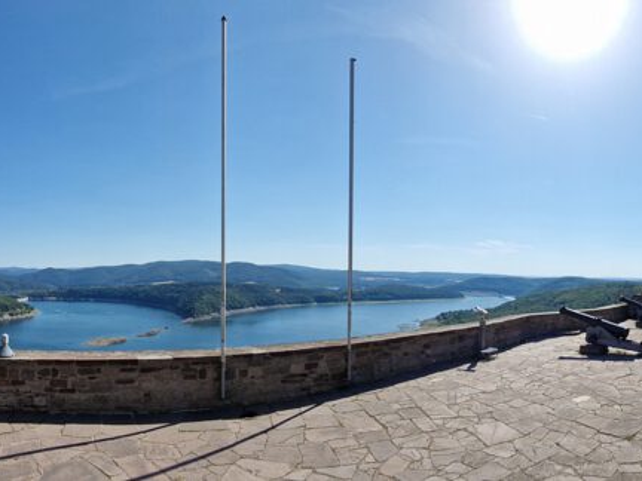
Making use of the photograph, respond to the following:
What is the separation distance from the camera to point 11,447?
589 centimetres

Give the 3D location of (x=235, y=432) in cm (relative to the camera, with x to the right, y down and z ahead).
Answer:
(-76, 200, 594)

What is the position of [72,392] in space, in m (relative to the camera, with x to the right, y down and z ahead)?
(-2.56, 1.71, 6.98)

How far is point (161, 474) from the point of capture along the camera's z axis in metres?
5.04

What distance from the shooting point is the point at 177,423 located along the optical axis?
6.38m

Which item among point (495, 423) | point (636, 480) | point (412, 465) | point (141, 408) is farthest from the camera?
point (141, 408)

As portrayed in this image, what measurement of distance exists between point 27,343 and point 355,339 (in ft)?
323

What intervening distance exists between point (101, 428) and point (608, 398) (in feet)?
19.0

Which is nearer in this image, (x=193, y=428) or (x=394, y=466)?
(x=394, y=466)

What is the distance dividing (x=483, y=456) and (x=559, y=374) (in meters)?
3.51

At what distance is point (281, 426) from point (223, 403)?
44.7 inches

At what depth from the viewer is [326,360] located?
7.36 metres

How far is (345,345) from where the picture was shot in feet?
24.7

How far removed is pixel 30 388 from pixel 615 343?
858cm

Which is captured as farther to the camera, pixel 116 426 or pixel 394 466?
pixel 116 426

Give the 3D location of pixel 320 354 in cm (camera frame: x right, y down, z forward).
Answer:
(10, 154, 734)

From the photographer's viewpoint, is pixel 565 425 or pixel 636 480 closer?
pixel 636 480

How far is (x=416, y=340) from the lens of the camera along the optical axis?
8.32 metres

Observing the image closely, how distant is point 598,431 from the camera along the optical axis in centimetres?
500

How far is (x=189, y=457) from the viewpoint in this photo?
5.35m

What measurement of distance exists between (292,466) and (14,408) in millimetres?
3695

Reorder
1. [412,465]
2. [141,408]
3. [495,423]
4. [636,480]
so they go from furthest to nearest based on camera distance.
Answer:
[141,408] > [495,423] > [412,465] > [636,480]

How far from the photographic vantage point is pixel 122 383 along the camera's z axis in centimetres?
689
